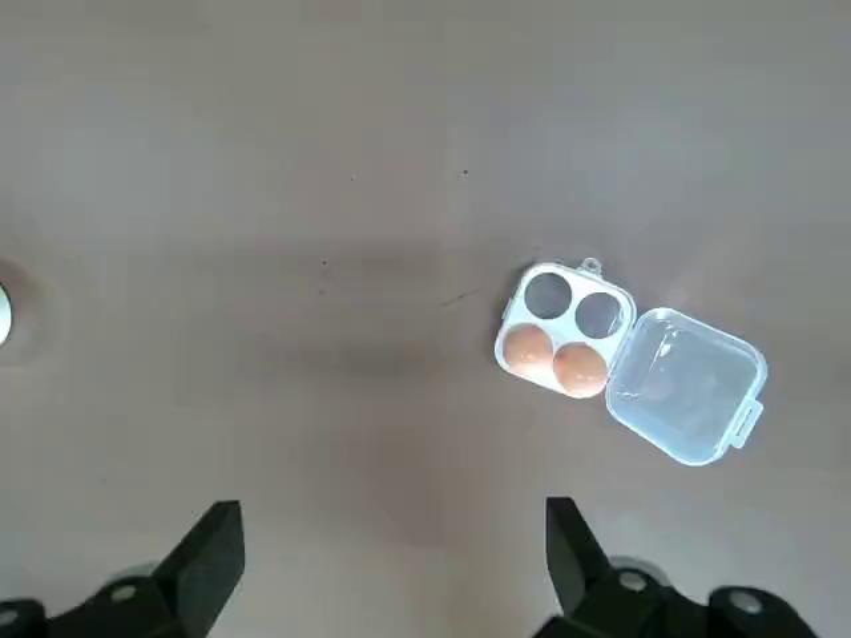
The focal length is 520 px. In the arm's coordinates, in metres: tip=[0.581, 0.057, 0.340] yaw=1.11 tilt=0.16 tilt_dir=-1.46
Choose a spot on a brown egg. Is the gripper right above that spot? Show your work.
Brown egg: pixel (580, 366)
Going straight down, the gripper lands at: (466, 308)
Error right in the image ≈ 0.096 m
Error up in the image ≈ -0.035 m
Image right, in the arm's axes = (cos(yaw), sin(yaw)) = (cos(1.11), sin(1.11)) = (0.445, 0.896)
Image up, in the arm's axes = (-sin(yaw), cos(yaw)) = (-0.896, 0.445)
Move = error right × image right + error up × image up = 0.096 × (0.445, 0.896) + (-0.035) × (-0.896, 0.445) = (0.074, 0.070) m
Target = tip + move = (0.581, 0.057) + (0.074, 0.070) = (0.655, 0.127) m
Distance to move = √(0.074² + 0.070²) = 0.102 m
Lined up (within 0.02 m)? 0.102 ≥ 0.02, so no
